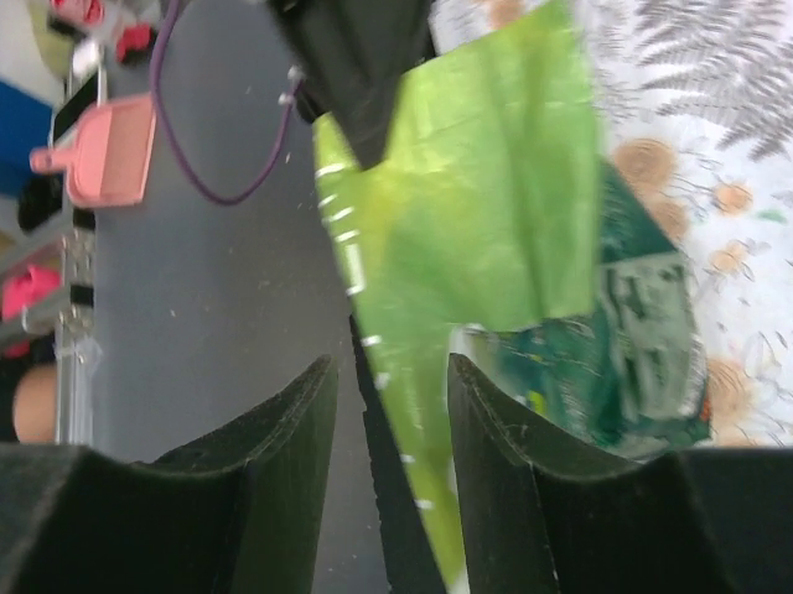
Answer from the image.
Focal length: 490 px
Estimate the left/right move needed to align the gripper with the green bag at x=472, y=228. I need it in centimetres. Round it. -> Approximately 3 centimetres to the right.
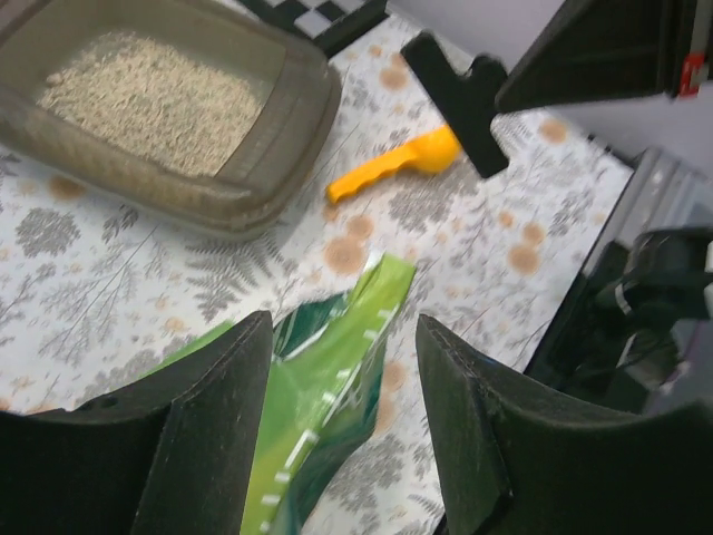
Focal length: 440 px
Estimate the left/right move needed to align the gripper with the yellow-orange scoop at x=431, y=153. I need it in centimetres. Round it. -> Approximately 10 centimetres to the right.
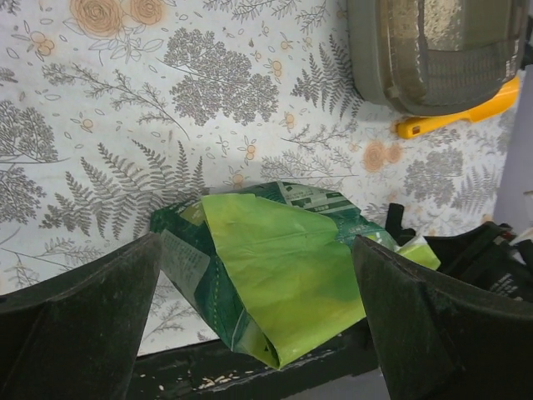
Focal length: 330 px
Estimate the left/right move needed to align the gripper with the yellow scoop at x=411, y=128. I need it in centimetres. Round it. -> Approximately 21 centimetres to the right.
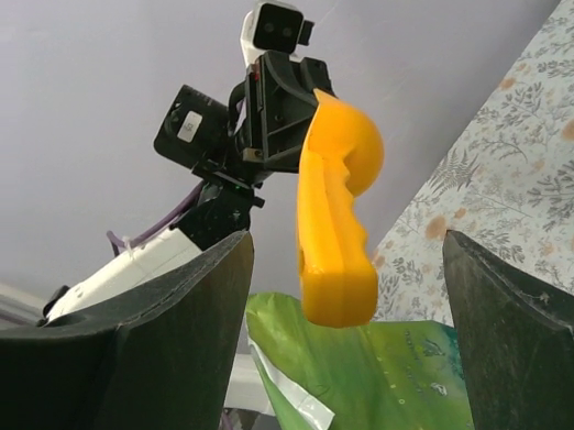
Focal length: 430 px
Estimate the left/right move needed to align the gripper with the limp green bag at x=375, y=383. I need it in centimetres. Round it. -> Approximately 2 centimetres to the right.
